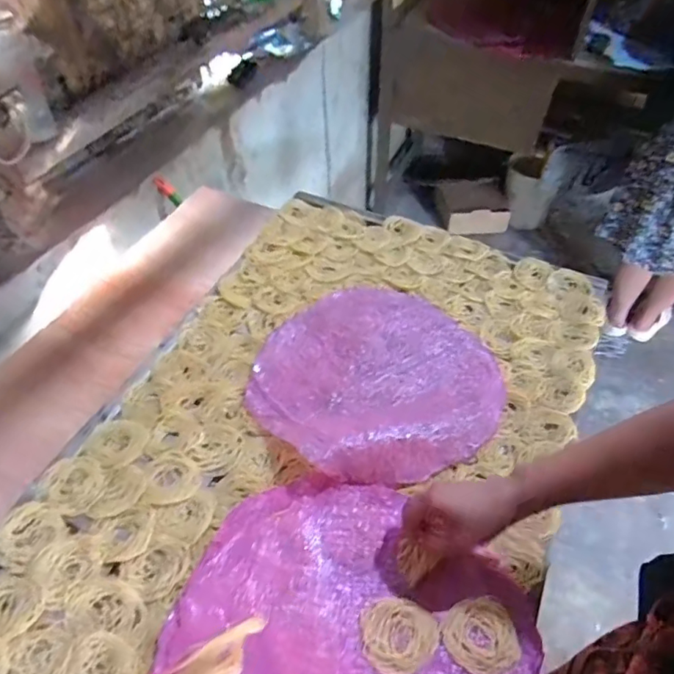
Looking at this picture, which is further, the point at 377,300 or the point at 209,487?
the point at 377,300

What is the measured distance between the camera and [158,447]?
70.4cm

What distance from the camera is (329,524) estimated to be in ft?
2.034

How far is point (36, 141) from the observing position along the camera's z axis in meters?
0.963

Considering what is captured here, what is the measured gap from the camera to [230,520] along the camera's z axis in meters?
0.627

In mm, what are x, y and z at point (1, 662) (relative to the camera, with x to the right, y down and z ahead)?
(-334, 328, 533)

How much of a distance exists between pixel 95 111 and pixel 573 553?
1512mm

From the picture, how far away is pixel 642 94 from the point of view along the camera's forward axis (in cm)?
162.7

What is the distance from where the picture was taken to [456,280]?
94.0cm

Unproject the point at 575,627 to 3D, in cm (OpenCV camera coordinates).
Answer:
(59.8, 72.7, 123.5)

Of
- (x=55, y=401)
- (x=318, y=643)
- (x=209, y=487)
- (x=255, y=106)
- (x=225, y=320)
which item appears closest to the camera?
(x=318, y=643)

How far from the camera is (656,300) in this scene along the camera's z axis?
6.017 feet

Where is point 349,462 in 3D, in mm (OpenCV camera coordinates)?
(17, 154, 641)

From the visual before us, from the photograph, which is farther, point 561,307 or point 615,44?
point 615,44

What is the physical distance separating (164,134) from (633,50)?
4.352ft

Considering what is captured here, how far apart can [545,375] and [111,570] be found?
630 mm

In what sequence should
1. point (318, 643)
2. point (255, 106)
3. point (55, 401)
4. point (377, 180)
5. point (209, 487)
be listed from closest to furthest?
point (318, 643), point (209, 487), point (55, 401), point (255, 106), point (377, 180)

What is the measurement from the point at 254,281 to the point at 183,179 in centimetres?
44.8

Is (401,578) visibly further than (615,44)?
No

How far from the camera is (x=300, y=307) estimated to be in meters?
0.900

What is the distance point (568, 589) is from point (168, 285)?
1205 mm

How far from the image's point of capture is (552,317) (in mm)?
873

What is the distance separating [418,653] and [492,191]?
2098 millimetres
